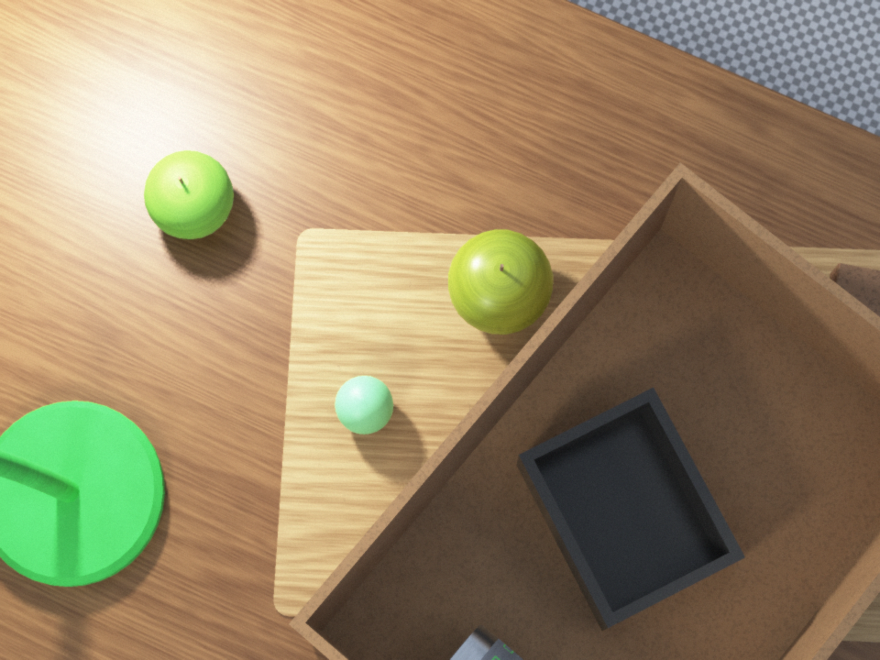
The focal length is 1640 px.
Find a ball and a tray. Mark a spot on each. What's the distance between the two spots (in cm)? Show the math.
Ball: pixel (364, 404), depth ≈ 109.8 cm
Tray: pixel (628, 509), depth ≈ 111.3 cm
Difference in the image plane ≈ 19.2 cm
Depth difference = 111.3 - 109.8 = 1.5 cm
Distance = sqrt(difference in the image plane^2 + depth difference^2) = sqrt(19.2^2 + 1.5^2) = 19.3 cm
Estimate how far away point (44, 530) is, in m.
1.10
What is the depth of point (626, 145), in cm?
117.8
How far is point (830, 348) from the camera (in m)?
1.11
